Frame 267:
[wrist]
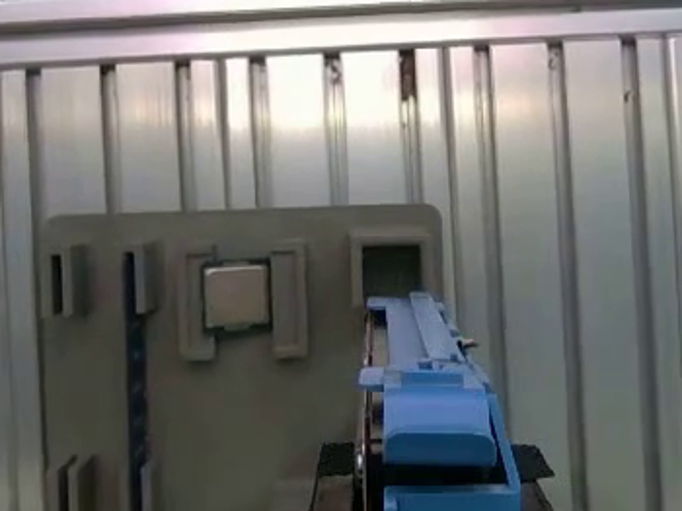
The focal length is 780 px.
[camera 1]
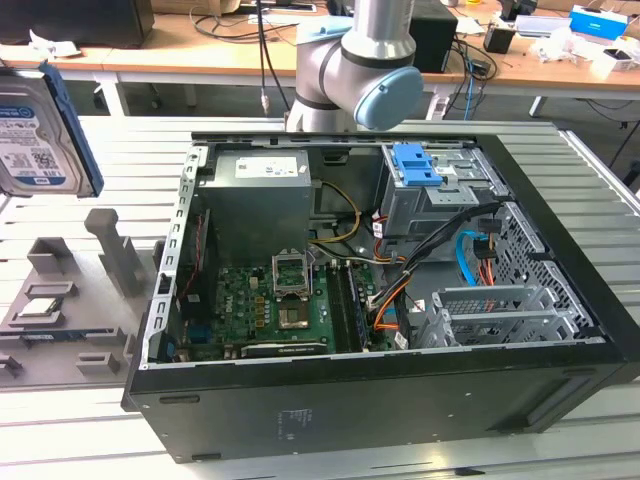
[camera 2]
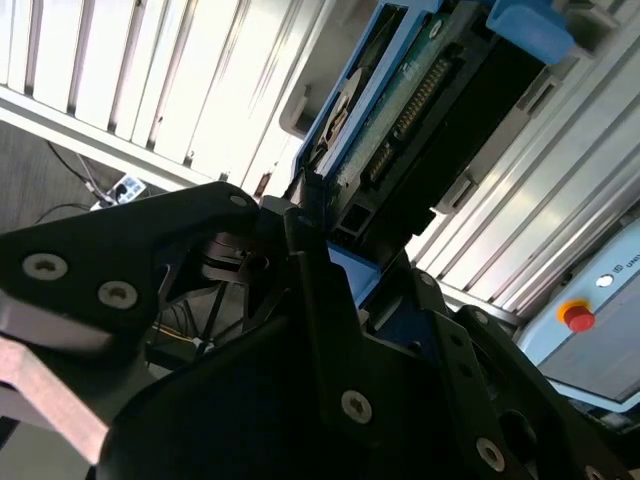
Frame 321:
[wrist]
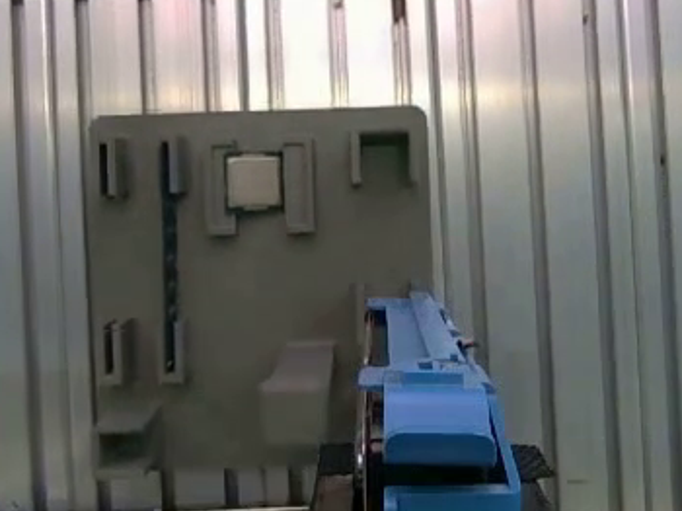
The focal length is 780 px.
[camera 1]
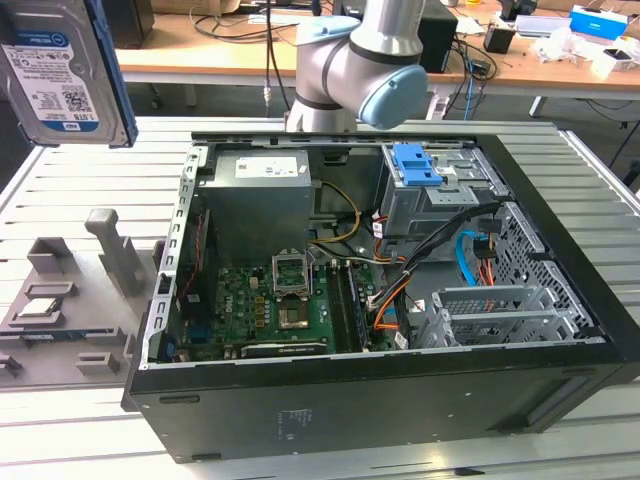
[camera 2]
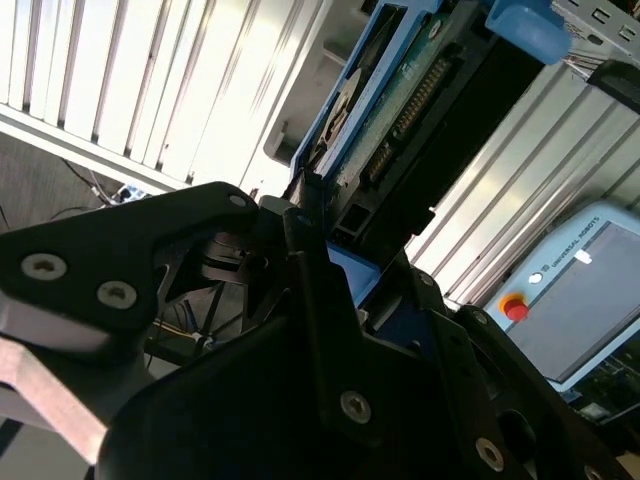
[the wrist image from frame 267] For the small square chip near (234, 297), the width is 3.3 centimeters.
